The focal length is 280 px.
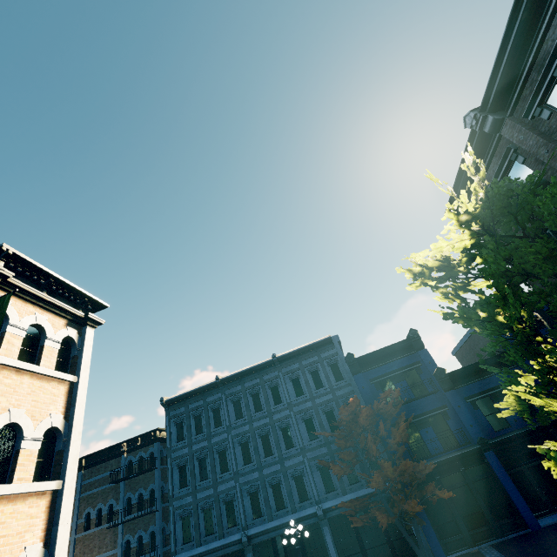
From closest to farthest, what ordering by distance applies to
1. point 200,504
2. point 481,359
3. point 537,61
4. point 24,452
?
point 24,452 → point 481,359 → point 537,61 → point 200,504

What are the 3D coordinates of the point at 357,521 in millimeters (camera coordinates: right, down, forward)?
(4233, 13074, 14969)

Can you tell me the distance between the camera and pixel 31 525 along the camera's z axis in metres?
5.72

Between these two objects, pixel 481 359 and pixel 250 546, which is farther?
pixel 250 546

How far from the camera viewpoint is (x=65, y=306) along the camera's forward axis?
840 centimetres

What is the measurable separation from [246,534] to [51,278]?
18936mm

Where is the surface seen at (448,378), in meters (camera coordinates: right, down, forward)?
(11.09, 6.50, 18.16)

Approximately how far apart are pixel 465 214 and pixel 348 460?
17302mm

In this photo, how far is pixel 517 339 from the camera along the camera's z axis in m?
6.46

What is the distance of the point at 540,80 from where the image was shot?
31.0 feet

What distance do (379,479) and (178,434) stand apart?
15.4 metres

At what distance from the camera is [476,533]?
1473cm

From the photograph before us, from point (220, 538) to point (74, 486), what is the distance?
16.0 m

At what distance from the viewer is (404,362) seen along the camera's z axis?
65.8 ft

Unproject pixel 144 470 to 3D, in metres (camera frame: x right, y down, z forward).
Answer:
(-10.04, 14.33, 20.80)

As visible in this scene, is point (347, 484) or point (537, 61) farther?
point (347, 484)

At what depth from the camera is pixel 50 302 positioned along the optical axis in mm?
8016

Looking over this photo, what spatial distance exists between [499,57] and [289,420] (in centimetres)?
2220

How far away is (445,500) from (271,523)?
10.4 meters

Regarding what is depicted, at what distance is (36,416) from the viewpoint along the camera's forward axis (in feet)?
21.7

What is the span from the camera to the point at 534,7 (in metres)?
8.74

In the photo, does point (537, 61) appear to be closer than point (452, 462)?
Yes

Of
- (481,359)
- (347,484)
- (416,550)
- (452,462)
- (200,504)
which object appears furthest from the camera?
(200,504)
